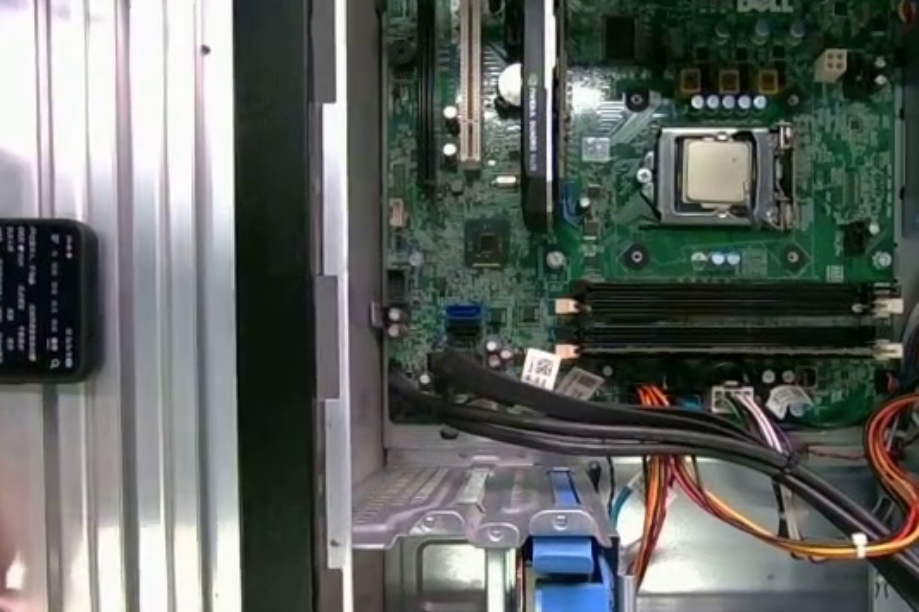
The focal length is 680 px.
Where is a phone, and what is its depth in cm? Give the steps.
Location: (40, 314)
Edge pixels: (40, 219), (40, 381)
Apparent size = 381 - 219 = 162 px
Physical size: about 7.8 cm
Depth = focal length * physical size / apparent size = 680 * 7.8 / 162 = 32.7 cm
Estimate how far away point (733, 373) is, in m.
0.312
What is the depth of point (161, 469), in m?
0.344
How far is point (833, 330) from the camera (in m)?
0.318
